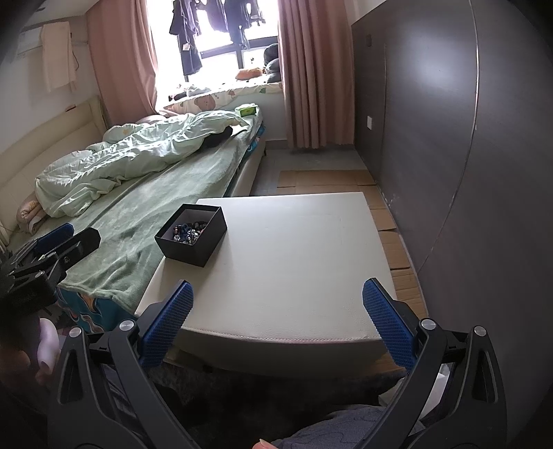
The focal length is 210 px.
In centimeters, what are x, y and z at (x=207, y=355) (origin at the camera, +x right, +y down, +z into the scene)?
(-15.0, 29.3, 37.9)

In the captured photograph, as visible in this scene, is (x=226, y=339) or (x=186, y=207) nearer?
(x=226, y=339)

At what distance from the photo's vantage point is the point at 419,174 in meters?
0.721

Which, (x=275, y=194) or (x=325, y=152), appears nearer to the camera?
(x=275, y=194)

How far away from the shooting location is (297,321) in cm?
27.4

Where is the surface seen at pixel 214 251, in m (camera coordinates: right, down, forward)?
(-0.123, 0.060, 0.405)

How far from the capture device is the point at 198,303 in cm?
31.1

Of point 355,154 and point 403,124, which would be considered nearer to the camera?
point 403,124

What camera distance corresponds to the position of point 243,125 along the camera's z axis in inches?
39.50

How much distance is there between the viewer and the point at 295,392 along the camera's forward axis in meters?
0.480

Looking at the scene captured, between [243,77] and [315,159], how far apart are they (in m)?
1.354

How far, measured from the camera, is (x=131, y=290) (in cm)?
33.3

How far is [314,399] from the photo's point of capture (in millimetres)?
456

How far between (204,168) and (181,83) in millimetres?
2454

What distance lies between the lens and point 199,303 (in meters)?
0.312

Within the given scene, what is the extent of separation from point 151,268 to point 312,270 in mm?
324

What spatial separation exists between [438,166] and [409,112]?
1.033ft

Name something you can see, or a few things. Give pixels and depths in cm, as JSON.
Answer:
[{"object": "desk", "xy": [294, 249], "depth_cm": 38.7}]
